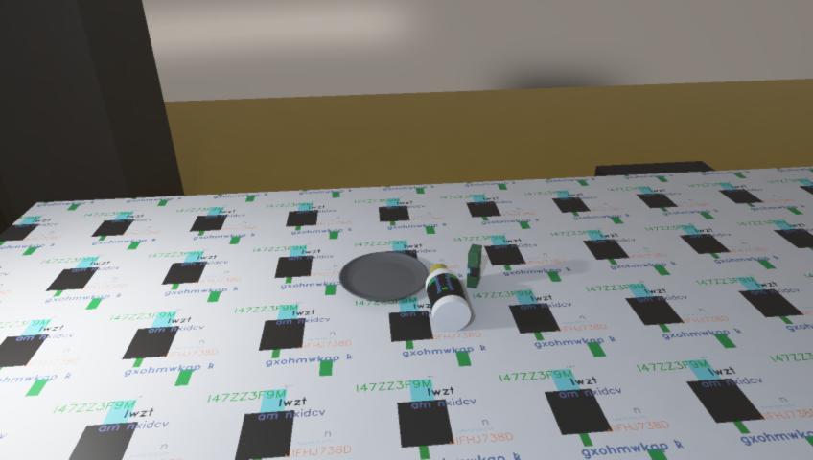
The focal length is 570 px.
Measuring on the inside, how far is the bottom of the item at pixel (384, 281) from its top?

0.9cm

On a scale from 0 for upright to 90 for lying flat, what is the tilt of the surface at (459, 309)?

1 degree

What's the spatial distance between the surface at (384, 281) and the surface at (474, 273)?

15.6cm

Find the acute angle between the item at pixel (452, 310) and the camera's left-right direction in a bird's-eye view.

84 degrees

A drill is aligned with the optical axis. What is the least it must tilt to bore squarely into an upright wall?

28 degrees

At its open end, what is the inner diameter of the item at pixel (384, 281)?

15.0cm

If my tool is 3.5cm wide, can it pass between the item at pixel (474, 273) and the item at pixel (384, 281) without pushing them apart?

yep

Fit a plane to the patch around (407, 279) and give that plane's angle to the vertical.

90 degrees

